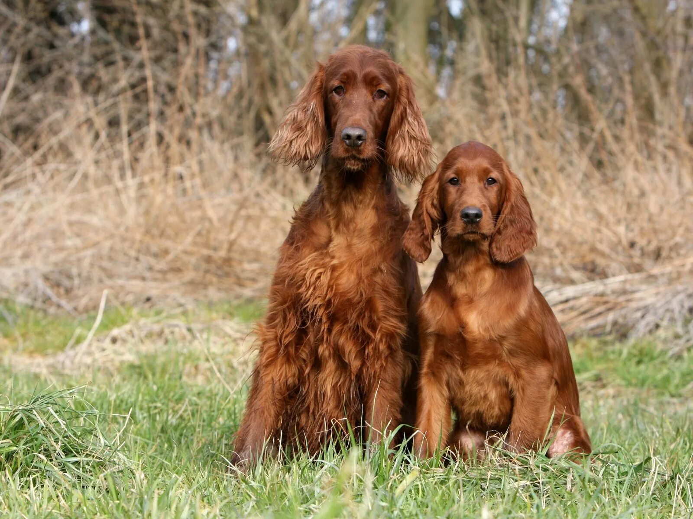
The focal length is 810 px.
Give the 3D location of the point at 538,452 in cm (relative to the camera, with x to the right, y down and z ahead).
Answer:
(63, 63, 264)

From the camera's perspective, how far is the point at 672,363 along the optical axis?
4.88 m

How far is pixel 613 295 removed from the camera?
5672 mm

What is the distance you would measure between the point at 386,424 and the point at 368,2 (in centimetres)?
933

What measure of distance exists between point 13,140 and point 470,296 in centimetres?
817

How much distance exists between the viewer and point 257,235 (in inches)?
279

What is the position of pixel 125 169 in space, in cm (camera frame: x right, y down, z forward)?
(-207, -84, 757)

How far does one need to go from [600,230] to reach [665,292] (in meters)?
0.69

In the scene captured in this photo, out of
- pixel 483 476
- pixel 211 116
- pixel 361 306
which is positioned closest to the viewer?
pixel 483 476

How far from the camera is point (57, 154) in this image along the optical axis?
8.20 metres

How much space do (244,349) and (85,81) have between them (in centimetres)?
658

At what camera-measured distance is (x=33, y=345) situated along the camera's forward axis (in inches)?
207

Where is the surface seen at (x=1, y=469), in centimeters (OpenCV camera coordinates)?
(-101, 61, 236)

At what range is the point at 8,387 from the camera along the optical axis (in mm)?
3066

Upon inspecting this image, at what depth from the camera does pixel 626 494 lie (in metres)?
2.31

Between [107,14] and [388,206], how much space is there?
8.81m

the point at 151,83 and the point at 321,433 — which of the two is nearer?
the point at 321,433

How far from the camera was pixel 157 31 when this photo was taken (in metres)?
9.52

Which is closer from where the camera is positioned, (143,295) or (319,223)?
(319,223)

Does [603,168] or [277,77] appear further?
[277,77]

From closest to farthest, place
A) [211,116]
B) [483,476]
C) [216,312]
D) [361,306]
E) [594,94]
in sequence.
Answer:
1. [483,476]
2. [361,306]
3. [216,312]
4. [211,116]
5. [594,94]

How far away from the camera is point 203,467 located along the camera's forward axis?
280cm

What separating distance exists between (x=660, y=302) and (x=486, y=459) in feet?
10.5
